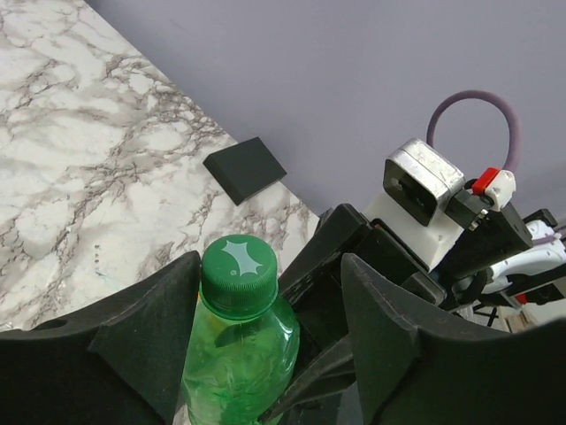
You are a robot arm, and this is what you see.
(1) Please tell me the depth of the spot at (156, 393) as seen from the camera. Reply in plain English.
Solution: Its depth is about 95 mm.
(2) is the camera less than 300 mm away from the spot at (209, 289)
Reply YES or NO.
Solution: YES.
(3) Depth to the spot at (390, 390), please. Reply in plain English.
Solution: 78 mm from the camera.
(4) Which of the two, the spot at (544, 161) or the spot at (257, 317), is further from the camera? Reply in plain English.
Solution: The spot at (544, 161) lies farther out.
(5) Where along the depth axis is the spot at (244, 374), counting from the camera? Reply in plain English.
Solution: Looks like 151 mm.
(6) Need depth of the spot at (354, 159) from the camera. Reply in plain English.
Solution: It's roughly 701 mm from the lens.
